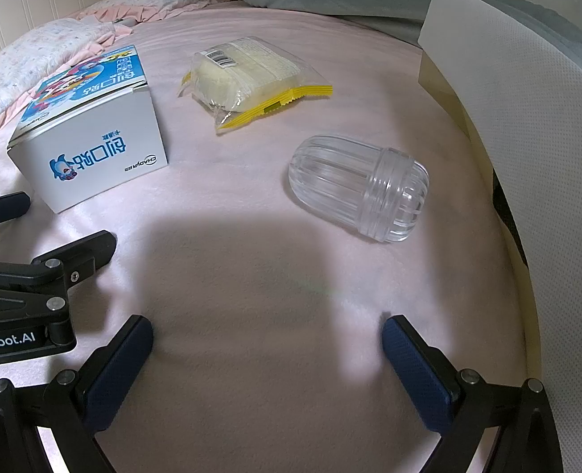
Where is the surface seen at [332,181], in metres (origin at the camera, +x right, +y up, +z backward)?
(0.018, 0.023, -0.110)

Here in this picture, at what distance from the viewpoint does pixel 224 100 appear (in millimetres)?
159

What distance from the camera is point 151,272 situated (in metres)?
0.107

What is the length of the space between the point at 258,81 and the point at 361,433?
0.635 feet

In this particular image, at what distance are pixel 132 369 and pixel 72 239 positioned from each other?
0.088 m

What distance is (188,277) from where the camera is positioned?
0.108m

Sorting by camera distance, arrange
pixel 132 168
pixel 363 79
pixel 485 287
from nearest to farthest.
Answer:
pixel 485 287, pixel 132 168, pixel 363 79

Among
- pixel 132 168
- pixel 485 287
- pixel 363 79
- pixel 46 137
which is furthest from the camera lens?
pixel 363 79

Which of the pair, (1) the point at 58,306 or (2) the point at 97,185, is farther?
(2) the point at 97,185

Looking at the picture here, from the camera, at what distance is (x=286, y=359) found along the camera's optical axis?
92 millimetres

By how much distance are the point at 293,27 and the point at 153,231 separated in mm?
386

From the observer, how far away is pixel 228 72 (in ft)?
0.509

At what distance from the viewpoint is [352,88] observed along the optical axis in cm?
20.7

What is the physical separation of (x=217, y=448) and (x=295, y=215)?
4.12 inches

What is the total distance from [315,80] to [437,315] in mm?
173

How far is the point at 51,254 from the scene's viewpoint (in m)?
0.080

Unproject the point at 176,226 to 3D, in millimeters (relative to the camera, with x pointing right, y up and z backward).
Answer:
(-54, 5, -121)

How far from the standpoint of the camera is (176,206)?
128 millimetres

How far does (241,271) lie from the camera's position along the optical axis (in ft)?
0.363

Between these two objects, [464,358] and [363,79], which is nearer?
[464,358]

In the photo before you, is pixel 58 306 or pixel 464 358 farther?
pixel 464 358

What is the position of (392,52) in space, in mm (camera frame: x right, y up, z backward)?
(146, 254, -294)

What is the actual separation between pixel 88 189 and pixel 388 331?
170 millimetres
